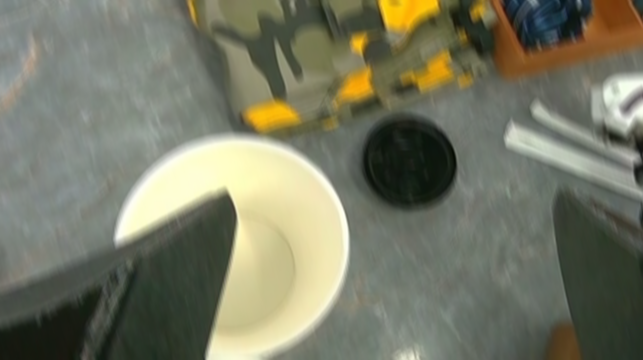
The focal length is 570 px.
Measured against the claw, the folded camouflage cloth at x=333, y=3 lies left.
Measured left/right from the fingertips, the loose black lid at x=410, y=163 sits 13 mm right.
